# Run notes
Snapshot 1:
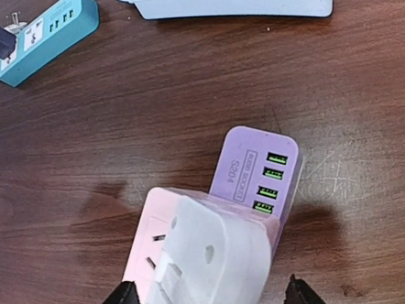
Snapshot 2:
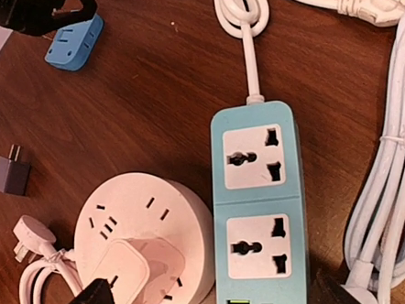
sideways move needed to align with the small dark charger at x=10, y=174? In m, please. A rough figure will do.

Left 0.19 m

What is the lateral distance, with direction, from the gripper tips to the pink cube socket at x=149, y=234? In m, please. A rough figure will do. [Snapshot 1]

Left 0.03 m

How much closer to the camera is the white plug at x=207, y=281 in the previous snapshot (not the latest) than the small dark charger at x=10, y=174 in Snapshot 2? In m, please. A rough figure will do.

0.17 m

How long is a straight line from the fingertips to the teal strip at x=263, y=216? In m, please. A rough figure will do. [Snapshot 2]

0.07 m

